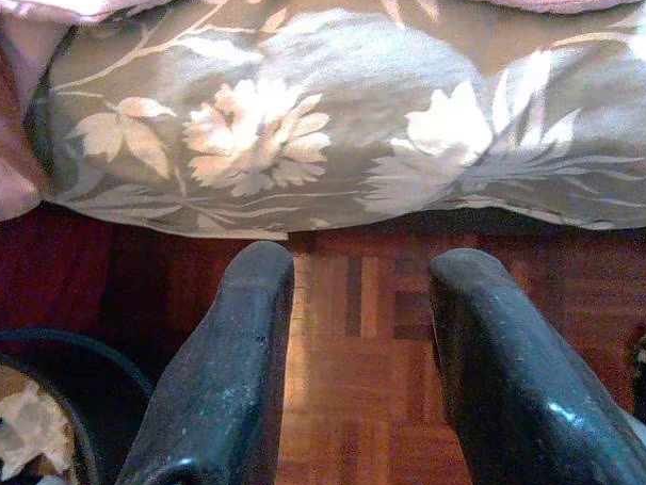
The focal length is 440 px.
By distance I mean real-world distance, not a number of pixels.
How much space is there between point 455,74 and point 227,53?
136 mm

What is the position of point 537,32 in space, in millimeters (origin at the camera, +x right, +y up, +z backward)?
(118, 116, -234)

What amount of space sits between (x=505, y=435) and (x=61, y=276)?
0.707 m

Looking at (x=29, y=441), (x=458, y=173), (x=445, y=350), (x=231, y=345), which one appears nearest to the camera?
(x=231, y=345)

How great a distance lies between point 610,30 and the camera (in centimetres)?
22.9

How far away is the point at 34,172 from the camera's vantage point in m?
0.310

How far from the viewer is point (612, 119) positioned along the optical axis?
0.248 m

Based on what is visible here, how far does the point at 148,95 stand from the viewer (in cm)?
27.2

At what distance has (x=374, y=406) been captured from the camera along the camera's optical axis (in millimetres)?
687

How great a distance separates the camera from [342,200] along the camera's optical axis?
1.154 feet

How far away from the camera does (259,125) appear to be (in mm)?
272

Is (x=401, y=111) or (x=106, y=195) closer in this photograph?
(x=401, y=111)

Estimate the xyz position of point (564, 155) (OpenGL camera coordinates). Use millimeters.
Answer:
(150, 54, -264)

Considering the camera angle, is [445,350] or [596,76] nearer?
[445,350]

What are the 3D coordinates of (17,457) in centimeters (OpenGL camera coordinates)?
(-38.0, -26.8, -54.3)

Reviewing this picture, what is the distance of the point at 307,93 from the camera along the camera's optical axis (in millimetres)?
262

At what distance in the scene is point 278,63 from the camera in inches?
10.18

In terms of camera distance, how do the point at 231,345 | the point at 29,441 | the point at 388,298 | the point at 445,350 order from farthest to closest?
the point at 388,298, the point at 29,441, the point at 445,350, the point at 231,345

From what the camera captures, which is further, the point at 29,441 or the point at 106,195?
the point at 29,441

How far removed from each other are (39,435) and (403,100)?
0.585 m

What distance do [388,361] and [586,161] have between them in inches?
19.20

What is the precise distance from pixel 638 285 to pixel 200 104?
0.683 meters

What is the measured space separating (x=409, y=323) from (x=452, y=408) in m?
0.615
